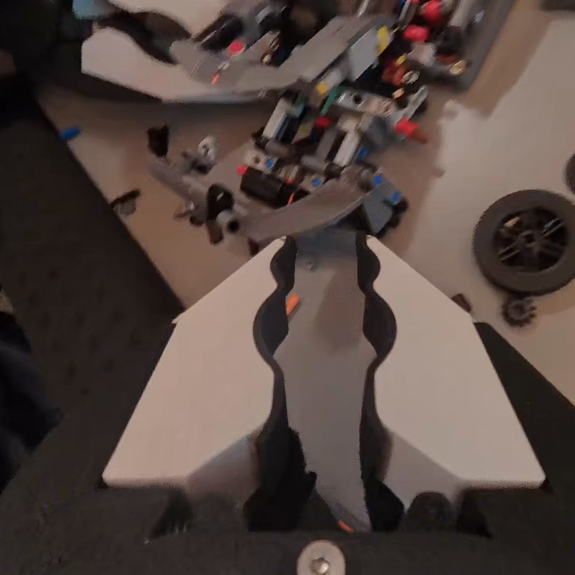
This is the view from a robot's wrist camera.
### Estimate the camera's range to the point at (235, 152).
Roughly 26 cm.

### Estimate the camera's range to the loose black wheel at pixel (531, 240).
Roughly 16 cm.

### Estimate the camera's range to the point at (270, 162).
Roughly 22 cm.

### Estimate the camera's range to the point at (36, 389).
Roughly 31 cm.

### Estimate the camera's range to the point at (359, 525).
Roughly 19 cm.

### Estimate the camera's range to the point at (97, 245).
Roughly 28 cm.

